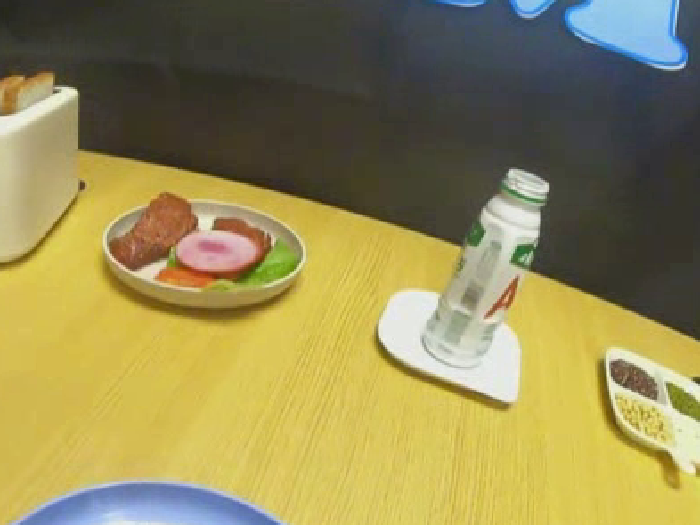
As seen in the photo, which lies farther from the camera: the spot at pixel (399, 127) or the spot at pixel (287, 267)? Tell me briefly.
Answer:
the spot at pixel (399, 127)
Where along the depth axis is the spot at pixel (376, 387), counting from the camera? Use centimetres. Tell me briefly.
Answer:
The camera is 46.8 cm from the spot at pixel (376, 387).
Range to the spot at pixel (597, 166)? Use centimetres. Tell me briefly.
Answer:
It's about 68.9 cm away.
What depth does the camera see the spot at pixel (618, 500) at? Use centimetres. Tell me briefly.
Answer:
Depth: 40.3 cm.
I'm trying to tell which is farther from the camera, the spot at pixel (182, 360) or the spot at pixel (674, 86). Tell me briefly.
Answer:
The spot at pixel (674, 86) is further.
